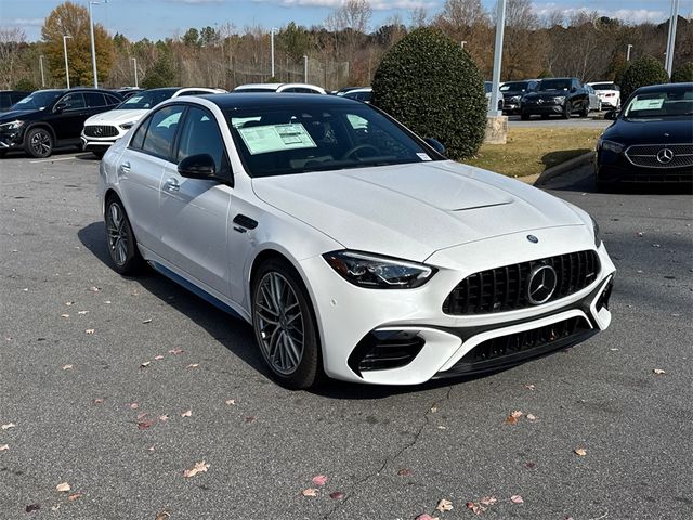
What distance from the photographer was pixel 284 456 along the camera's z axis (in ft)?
10.9

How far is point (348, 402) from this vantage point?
12.7 ft

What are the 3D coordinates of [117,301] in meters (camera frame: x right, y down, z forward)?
(-1.84, 0.33, 5.77)

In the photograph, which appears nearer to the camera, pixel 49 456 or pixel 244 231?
pixel 49 456

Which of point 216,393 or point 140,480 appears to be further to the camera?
point 216,393

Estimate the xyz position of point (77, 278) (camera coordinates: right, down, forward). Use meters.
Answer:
(-2.42, 0.17, 6.45)

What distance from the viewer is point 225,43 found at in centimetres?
6344

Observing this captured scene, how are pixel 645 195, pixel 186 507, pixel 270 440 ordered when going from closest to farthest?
pixel 186 507
pixel 270 440
pixel 645 195

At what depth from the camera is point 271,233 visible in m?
3.96

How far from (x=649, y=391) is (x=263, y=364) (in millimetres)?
2218

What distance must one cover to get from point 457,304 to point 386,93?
30.9 feet

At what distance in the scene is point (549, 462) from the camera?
324cm

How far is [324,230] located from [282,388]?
97cm

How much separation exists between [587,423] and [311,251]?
163cm

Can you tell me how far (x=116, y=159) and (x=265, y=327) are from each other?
9.86 ft

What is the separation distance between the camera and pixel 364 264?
3516mm

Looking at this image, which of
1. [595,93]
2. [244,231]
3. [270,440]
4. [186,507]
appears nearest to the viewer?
[186,507]

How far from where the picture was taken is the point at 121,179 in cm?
617

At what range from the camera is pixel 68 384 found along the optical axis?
419cm

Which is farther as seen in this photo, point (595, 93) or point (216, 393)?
point (595, 93)

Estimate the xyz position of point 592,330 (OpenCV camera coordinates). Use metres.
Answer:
(1.38, 0.40, 4.04)

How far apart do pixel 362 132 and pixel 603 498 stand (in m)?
3.10

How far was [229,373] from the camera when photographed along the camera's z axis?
14.1 feet
